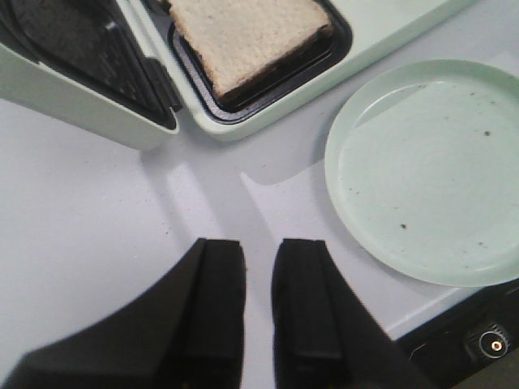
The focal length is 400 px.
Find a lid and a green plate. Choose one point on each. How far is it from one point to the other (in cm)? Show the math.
Lid: pixel (83, 40), depth ≈ 24.6 cm
Green plate: pixel (422, 157), depth ≈ 33.2 cm
Offset in the image plane ≈ 25.1 cm
Depth offset = 33.2 − 24.6 = 8.6 cm
Distance = √(offset in the image plane² + depth offset²) = √(25.1² + 8.6²) = 26.5 cm
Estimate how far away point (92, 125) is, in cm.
22.8
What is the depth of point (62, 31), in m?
0.23
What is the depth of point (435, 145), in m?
0.33
